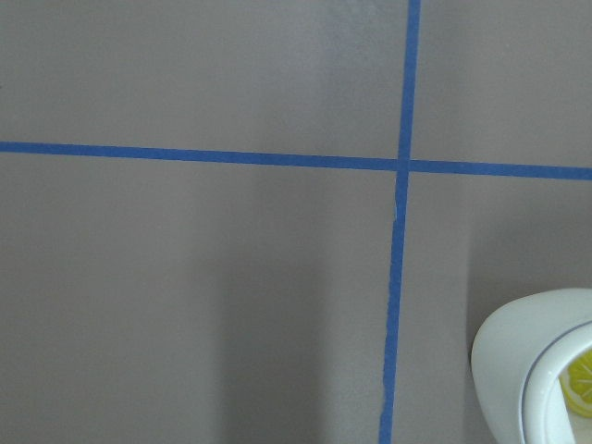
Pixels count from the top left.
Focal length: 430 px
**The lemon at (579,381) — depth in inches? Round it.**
13

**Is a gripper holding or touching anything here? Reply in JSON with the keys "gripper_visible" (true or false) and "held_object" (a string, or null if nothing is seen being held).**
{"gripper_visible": false, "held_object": null}

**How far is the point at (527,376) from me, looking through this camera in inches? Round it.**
9

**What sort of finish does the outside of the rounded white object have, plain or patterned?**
Its outside is plain and smooth, with no pattern to be seen.

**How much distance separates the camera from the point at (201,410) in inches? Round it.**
15

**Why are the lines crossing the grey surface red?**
The lines crossing the grey surface are blue, not red.

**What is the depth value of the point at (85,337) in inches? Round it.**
15

